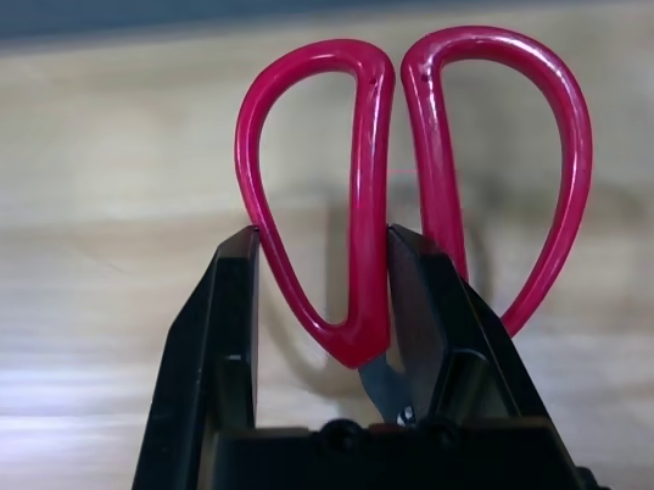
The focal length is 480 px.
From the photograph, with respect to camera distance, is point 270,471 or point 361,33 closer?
point 270,471

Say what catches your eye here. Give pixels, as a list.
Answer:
- red-handled scissors [509,155]

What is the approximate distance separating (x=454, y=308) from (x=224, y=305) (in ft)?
0.149

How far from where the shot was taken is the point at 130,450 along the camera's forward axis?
141 millimetres

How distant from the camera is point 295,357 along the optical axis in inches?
5.82

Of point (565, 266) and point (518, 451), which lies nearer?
point (518, 451)

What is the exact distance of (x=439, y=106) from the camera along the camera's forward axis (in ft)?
0.412

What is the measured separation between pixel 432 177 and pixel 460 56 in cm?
3.3

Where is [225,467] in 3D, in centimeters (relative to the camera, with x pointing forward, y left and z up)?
(5.7, 1.2, -2.7)

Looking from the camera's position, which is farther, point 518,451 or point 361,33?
point 361,33

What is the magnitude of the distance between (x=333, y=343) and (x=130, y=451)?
0.071 metres

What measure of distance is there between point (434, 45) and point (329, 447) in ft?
0.341

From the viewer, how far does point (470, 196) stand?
0.531 ft

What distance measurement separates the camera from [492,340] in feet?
0.295

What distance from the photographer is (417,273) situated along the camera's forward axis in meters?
0.108

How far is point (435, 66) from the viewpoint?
0.125 m

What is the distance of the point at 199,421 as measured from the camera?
7.0 centimetres

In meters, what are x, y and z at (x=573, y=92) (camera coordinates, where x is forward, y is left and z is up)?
(0.123, -0.063, 0.040)
